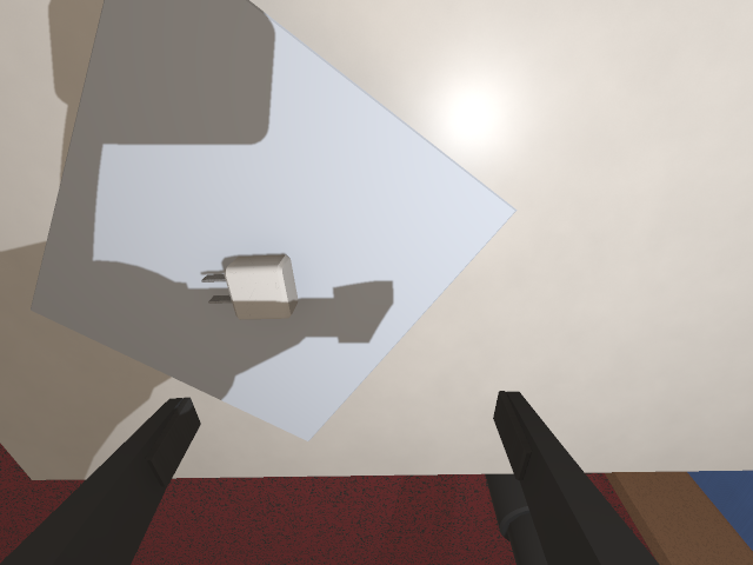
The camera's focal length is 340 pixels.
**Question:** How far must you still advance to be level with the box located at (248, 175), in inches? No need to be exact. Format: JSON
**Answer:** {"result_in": 4}

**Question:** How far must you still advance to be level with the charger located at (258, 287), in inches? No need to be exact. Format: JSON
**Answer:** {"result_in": 3}

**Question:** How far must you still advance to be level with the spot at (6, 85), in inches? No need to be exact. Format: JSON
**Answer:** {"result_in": 8}

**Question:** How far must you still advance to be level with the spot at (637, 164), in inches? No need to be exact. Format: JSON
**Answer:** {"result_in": 7}

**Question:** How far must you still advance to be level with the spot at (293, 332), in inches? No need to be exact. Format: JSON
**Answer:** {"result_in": 4}

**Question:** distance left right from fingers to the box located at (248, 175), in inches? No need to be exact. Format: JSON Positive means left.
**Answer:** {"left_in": 2}

